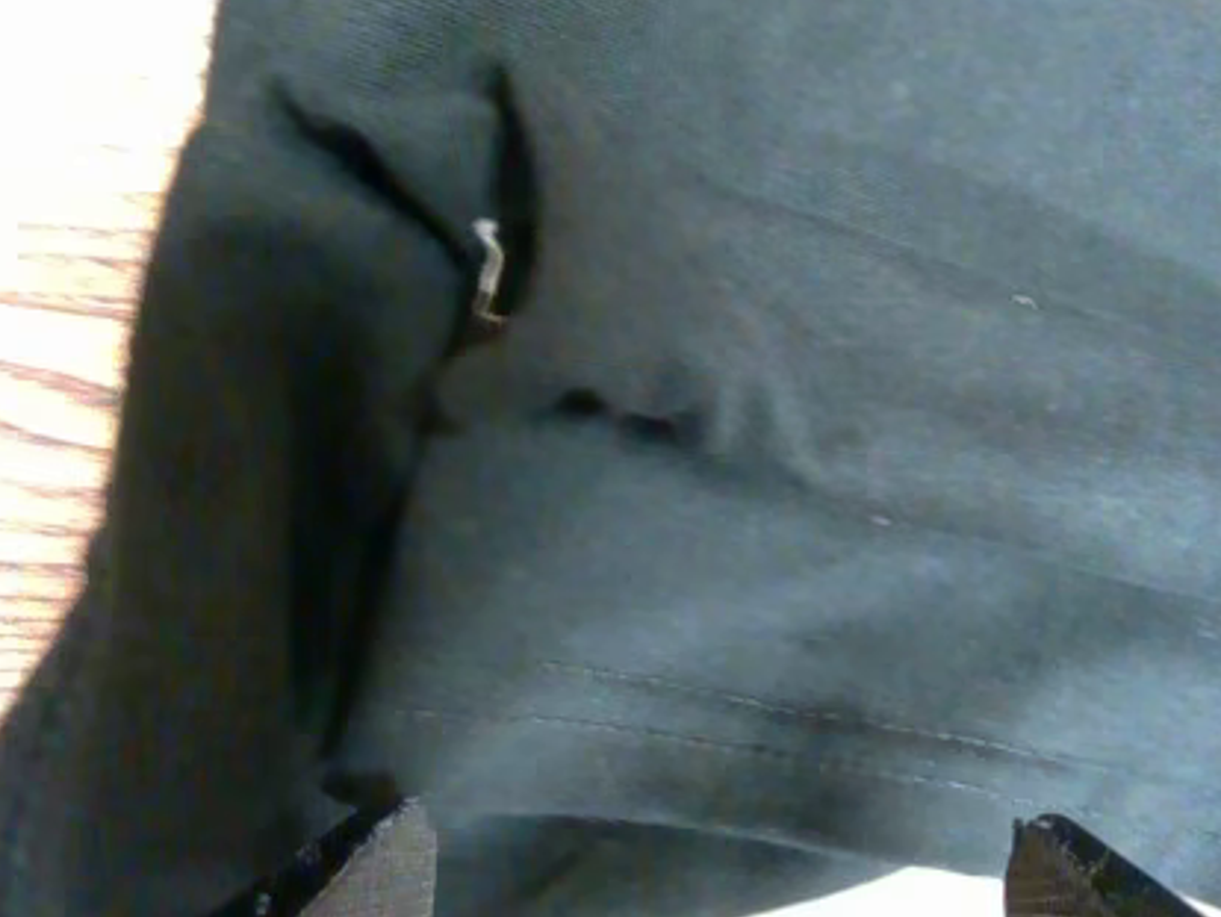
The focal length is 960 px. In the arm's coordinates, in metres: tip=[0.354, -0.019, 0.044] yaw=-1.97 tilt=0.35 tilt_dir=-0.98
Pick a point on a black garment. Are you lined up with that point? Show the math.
Black garment: at (1042, 461)
Going straight down, the gripper lands at: (654, 680)
Error right in the picture ≈ 0.059 m
Error up in the picture ≈ 0.033 m
Picture right, in the arm's axes = (cos(yaw), sin(yaw)) = (cos(-1.97), sin(-1.97)) = (-0.389, -0.921)
Picture up, in the arm's axes = (-sin(yaw), cos(yaw)) = (0.921, -0.389)
Move = error right × picture right + error up × picture up = 0.059 × (-0.389, -0.921) + 0.033 × (0.921, -0.389) = (0.007, -0.067) m
New position = tip + move = (0.354, -0.019) + (0.007, -0.067) = (0.361, -0.086) m
Length of the move = √(0.007² + (-0.067)²) = 0.067 m
Lined up (within 0.02 m)? 0.067 ≥ 0.02, so no
